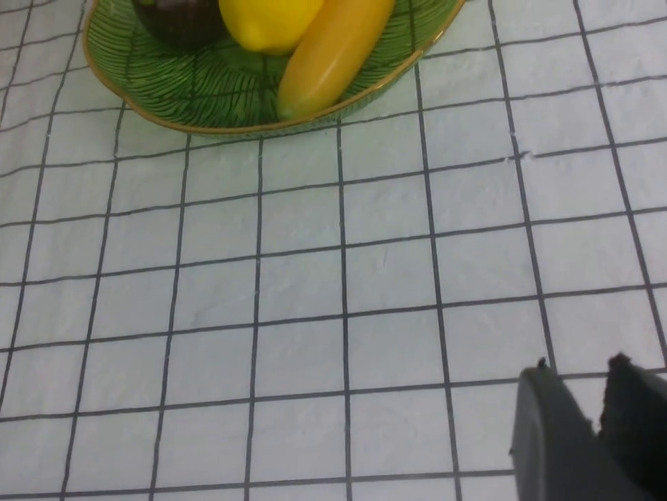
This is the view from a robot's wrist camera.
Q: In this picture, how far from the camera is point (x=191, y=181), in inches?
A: 15.1 inches.
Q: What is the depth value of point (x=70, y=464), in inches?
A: 12.6 inches or so.
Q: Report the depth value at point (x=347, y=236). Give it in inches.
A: 13.5 inches.
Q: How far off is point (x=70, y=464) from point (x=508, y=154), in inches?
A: Around 11.0 inches.
